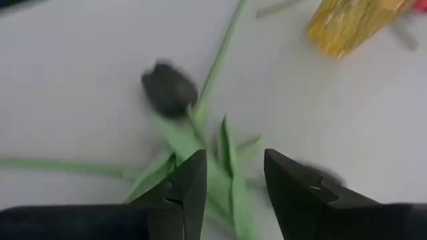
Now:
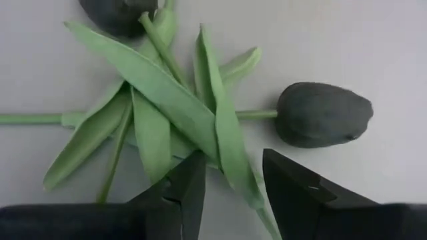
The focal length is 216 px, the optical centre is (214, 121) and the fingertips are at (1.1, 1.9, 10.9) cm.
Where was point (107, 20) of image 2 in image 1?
[164, 107]
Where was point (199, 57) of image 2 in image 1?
[222, 136]
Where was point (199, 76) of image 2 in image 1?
[221, 149]
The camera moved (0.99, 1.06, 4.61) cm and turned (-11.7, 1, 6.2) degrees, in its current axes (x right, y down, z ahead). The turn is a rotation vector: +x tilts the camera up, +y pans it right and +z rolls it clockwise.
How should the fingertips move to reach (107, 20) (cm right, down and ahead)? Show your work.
In image 1: (164, 107)
Lens distortion: small
Corrected for the turn = (164, 107) rotated by (11.7, -1, -6.2) degrees = (155, 67)
Shift in x = 155 - 107 = 48 px
Pixels from centre = 155 - 214 = -59 px
Depth = (focal length × move right - pixels from centre × move ahead) / shift = (216 × 0.99 - (-59) × 4.61) / 48 = (213.84 - (-271.99)) / 48 = 485.83 / 48 = 10.1 cm
Right of the camera = (x - centre x) × depth / focal length = (107 - 214) × 10.1 / 216 = -5.0 cm
Down from the camera = (y - centre y) × depth / focal length = (20 - 121) × 10.1 / 216 = -4.7 cm
Offset = (right, down, depth) - fingertips = (-5.0, -4.7, 10.1) - (1.1, 1.9, 10.9) = (-6.1, -6.6, -0.8) cm
Is that point where the fingertips would close? no
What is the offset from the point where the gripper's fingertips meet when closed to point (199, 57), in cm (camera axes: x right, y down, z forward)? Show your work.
In image 1: (222, 136)
Lens distortion: small
Corrected for the turn = (222, 136) rotated by (11.7, -1, -6.2) degrees = (217, 91)
Shift in y = 91 - 57 = 34 px
Pixels from centre = 91 - 121 = -30 px
Depth = (focal length × move down - pixels from centre × move ahead) / shift = (216 × 1.06 - (-30) × 4.61) / 34 = (228.96 - (-138.3)) / 34 = 367.26 / 34 = 10.8 cm
Right of the camera = (x - centre x) × depth / focal length = (199 - 214) × 10.8 / 216 = -0.8 cm
Down from the camera = (y - centre y) × depth / focal length = (57 - 121) × 10.8 / 216 = -3.2 cm
Offset = (right, down, depth) - fingertips = (-0.8, -3.2, 10.8) - (1.1, 1.9, 10.9) = (-1.9, -5.1, -0.1) cm
Is that point where the fingertips would close? no
